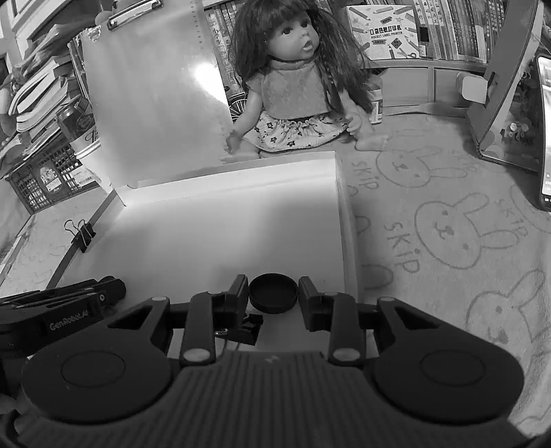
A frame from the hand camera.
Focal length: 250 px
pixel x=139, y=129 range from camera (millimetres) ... 352
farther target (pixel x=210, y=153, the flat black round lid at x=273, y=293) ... pixel x=210, y=153
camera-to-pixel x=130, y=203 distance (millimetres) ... 323
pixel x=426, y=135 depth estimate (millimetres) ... 302
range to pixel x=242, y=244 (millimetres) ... 224
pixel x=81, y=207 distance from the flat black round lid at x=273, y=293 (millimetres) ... 432
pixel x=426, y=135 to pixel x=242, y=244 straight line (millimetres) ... 291
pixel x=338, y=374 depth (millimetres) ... 49
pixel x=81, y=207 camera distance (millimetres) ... 392
